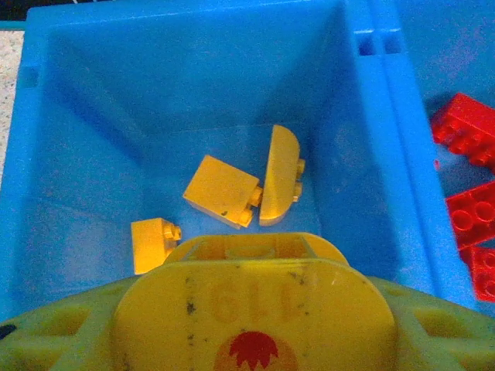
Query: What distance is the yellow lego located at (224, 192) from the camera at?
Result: 18.8 centimetres
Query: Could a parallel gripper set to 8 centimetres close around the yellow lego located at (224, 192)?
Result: yes
